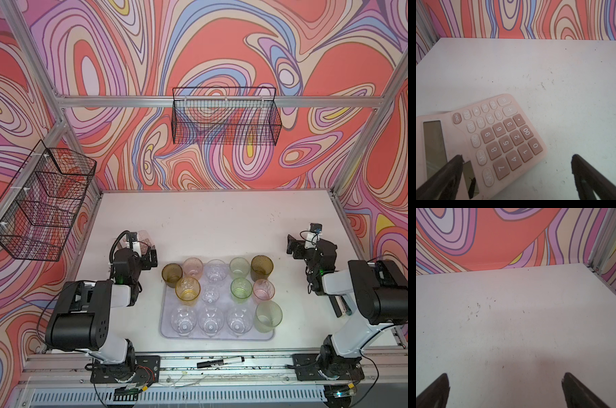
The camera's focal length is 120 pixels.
depth at the white table @ (506, 324): 8.9 inches
point (426, 352) distance to camera: 7.3 inches
estimated depth of point (429, 280): 13.3 inches
distance from camera to point (608, 403): 5.8 inches
larger camera distance point (468, 395) or point (615, 282): point (615, 282)
